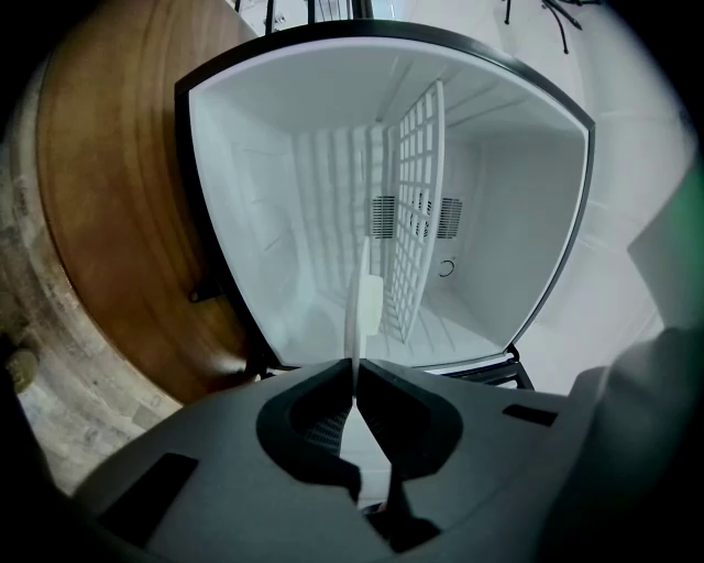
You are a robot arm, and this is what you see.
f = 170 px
- What is the distance between the surface at <492, 375> and the surface at <482, 154>, measured point to point in millimeters? Answer in JSON.
- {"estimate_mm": 402}
- What is the distance between the surface at <330, 286> and the surface at <384, 318>, measured point to point in millimeters? Answer in JSON.
- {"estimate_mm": 158}
- What is the distance between the surface at <399, 139> and the surface at <428, 327>, measured point to point in millimeters? Answer in JSON.
- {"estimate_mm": 352}
- So how far away from us is the surface at <384, 318> in this picture in millimeters? Answer in JSON.
- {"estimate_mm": 334}
